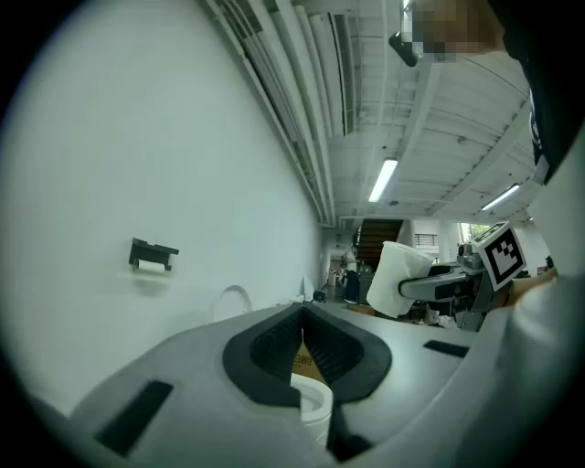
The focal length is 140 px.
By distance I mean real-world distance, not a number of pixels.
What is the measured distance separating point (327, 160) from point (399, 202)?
245.1cm

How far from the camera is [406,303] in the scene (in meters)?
0.170

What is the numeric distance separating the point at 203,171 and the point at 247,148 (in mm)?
490

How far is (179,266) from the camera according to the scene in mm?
540

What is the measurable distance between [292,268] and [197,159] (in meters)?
1.891

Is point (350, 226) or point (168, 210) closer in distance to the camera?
point (168, 210)

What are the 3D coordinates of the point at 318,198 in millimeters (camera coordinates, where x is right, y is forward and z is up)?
(522, 3050, 796)

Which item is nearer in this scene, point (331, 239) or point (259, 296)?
point (259, 296)

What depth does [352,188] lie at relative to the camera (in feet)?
9.488

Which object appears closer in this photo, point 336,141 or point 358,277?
point 336,141

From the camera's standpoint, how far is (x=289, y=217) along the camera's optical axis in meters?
1.936

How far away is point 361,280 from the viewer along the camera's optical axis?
10.629 ft

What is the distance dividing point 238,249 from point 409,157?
2761 millimetres

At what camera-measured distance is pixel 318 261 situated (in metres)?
4.176

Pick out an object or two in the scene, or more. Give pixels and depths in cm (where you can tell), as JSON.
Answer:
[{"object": "holder", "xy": [153, 254]}, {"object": "new roll", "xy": [397, 280], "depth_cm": 17.2}]

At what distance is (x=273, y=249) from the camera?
1.515m

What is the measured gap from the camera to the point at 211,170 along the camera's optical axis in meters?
0.689

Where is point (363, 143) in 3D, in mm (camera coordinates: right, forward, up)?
(1027, 1751, 1366)
